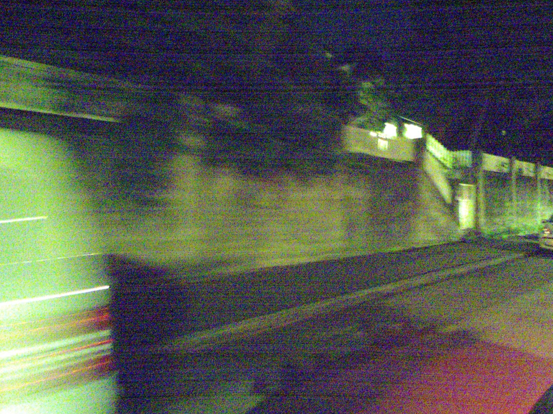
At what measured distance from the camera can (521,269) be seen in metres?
9.07

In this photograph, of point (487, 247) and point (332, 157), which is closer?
point (332, 157)

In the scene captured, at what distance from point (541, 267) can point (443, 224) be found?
3623 mm

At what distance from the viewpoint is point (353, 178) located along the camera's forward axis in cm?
938

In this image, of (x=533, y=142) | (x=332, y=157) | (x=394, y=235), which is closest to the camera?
(x=332, y=157)

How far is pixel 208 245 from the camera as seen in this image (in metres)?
6.65

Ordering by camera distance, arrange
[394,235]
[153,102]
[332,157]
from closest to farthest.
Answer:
1. [153,102]
2. [332,157]
3. [394,235]

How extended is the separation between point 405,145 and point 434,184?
188 centimetres

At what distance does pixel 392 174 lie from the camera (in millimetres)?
10703

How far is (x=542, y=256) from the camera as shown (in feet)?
36.8

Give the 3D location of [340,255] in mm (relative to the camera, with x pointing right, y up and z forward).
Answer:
(1484, -1089, 9097)

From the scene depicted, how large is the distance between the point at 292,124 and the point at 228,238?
2462mm

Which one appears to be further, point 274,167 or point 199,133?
point 274,167

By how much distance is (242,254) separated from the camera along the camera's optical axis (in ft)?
23.4

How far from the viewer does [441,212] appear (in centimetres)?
1257

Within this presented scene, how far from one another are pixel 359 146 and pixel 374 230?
6.97 ft

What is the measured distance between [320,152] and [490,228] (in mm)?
9967

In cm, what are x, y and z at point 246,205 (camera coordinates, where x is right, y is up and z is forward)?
(-57, 2, 724)

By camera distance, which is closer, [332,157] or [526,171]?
[332,157]

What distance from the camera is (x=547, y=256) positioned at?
11.2 meters

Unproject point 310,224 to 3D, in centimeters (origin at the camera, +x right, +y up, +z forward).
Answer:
(72, -37, 844)

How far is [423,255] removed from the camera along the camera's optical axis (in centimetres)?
976

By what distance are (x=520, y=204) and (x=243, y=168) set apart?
51.7 ft
